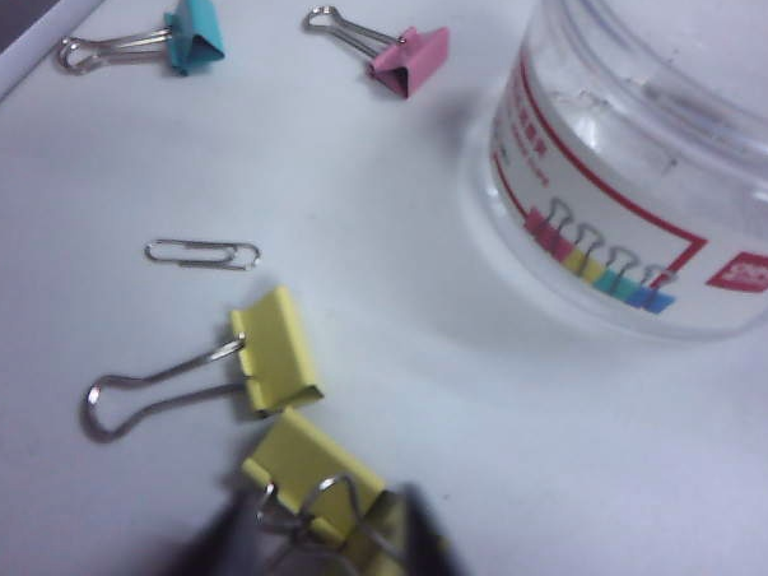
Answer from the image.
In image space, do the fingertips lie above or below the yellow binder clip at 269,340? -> below
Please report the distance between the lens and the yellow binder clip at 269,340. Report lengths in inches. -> 5.1
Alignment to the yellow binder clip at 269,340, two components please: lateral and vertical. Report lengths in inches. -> 0.7 to the left, 0.1 up
